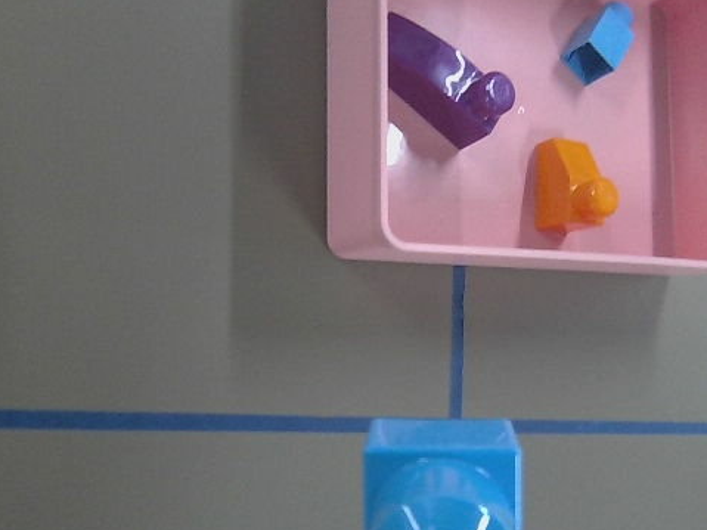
- Scanning the image from left to right, is the purple block at 462,99 passed before the orange block at 577,198? Format: JSON
- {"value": "yes"}
- If the image is read out row by row starting from the top, is the purple block at 462,99 reached before the orange block at 577,198? Format: JSON
- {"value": "yes"}
- In pixel coordinates with the origin at the top-left and y increasing downward, which has the larger y value: the purple block at 462,99 or the orange block at 577,198? Format: JSON
- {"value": "the orange block"}
- In image coordinates where x increases rightward, what sign, positive or negative, does the horizontal displacement from the purple block at 462,99 to the orange block at 577,198 have? Format: JSON
- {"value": "positive"}
